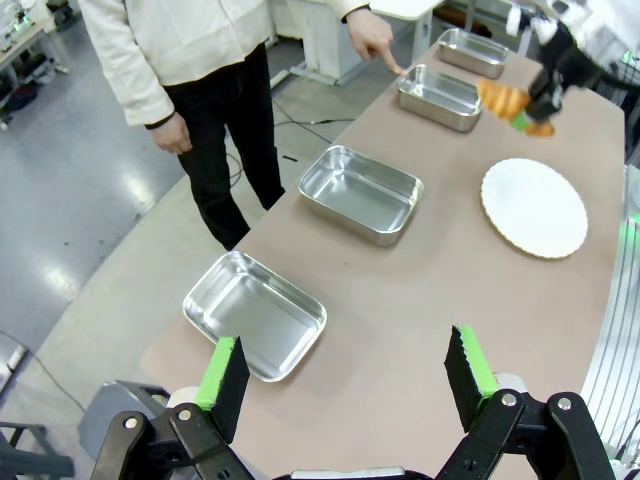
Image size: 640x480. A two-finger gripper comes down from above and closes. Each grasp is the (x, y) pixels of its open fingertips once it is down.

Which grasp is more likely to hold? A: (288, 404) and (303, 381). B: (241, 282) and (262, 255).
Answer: B

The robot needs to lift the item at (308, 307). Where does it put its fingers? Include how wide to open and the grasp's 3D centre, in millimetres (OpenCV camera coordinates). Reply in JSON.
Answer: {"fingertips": [[248, 286], [272, 260]], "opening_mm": 53, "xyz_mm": [-88, 42, 533]}

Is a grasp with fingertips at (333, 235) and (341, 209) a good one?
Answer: Yes

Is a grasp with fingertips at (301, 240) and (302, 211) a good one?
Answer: No

